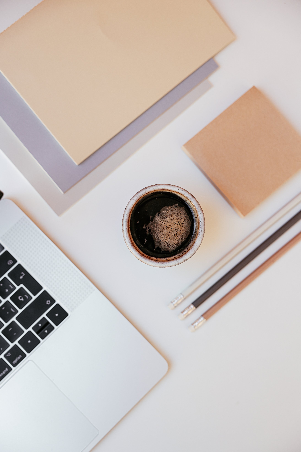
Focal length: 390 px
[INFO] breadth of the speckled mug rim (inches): 2.8
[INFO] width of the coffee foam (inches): 1.8
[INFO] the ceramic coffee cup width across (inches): 3.0
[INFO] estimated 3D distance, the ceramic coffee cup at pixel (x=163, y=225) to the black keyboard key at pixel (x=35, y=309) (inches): 5.8
